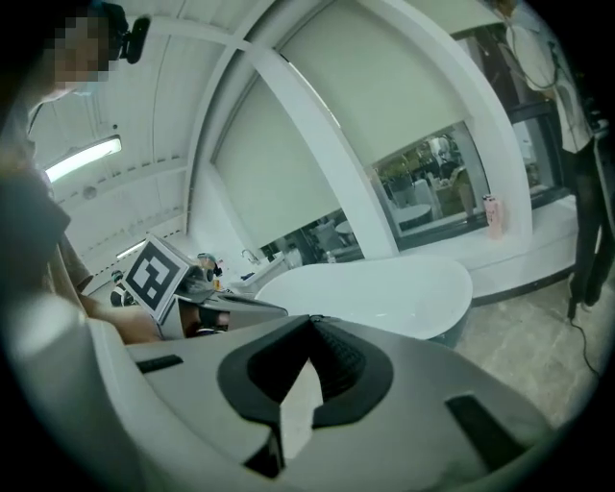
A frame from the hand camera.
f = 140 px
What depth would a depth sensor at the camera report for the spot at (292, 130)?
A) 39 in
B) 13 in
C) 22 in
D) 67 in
A

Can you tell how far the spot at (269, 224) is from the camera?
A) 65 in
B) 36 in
A

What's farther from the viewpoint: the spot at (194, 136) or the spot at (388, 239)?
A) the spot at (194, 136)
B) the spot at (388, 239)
A

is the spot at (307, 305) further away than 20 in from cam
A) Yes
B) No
A

